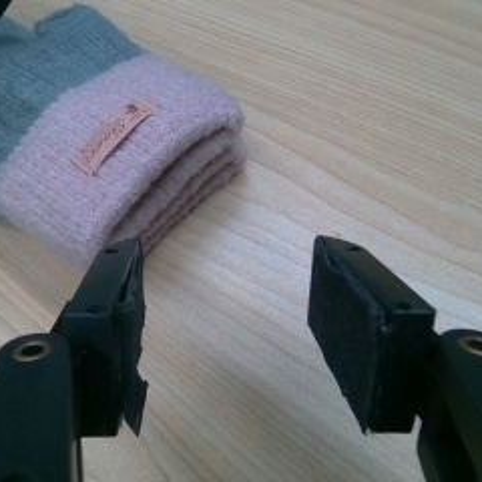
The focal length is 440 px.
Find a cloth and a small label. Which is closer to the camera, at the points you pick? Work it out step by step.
Cloth: at (67, 73), depth ≈ 17.6 cm
Small label: at (117, 127), depth ≈ 14.0 cm
Comparison: 14.0 < 17.6
Closer: small label
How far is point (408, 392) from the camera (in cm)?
7.1
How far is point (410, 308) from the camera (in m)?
0.07
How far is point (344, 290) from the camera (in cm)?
7.9
